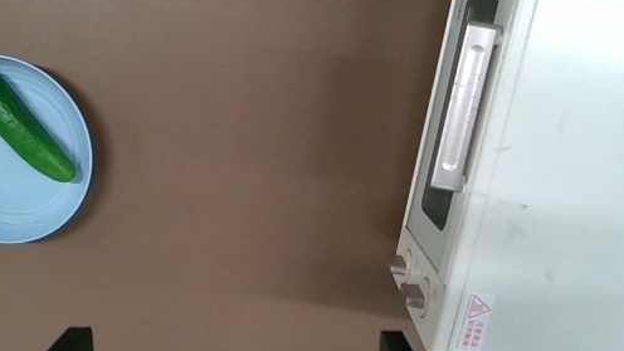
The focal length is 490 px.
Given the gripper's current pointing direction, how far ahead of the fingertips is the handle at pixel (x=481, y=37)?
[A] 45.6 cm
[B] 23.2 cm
[B] 23.2 cm
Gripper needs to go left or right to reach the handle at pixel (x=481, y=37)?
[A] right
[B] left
[A] right
